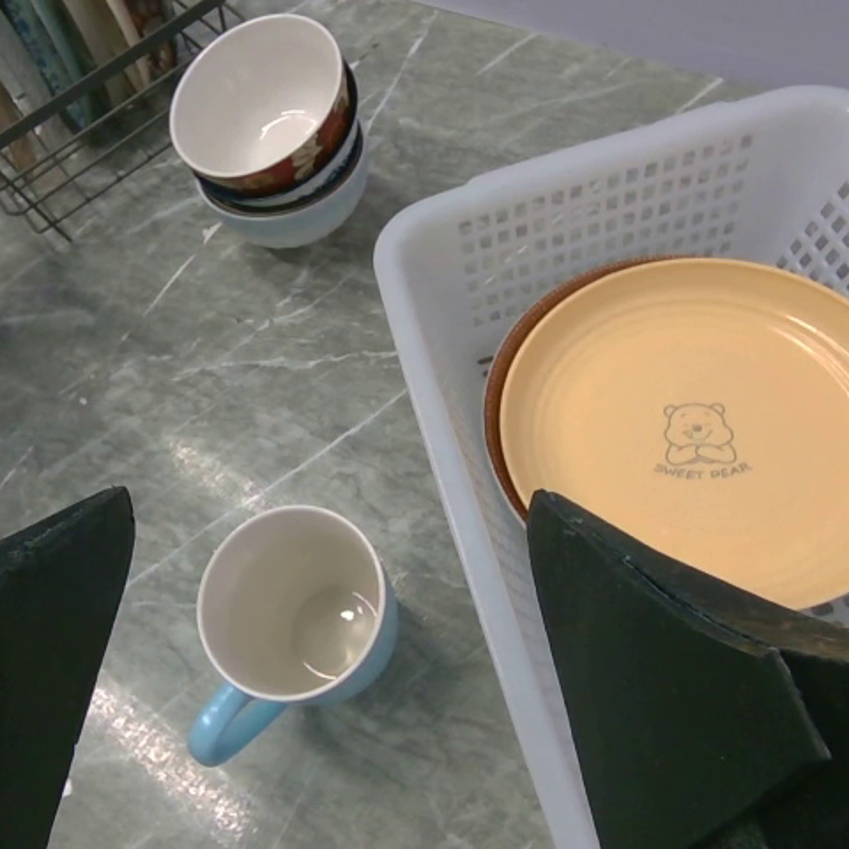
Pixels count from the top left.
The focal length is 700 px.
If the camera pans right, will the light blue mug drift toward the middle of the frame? no
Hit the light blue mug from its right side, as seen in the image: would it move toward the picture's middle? no
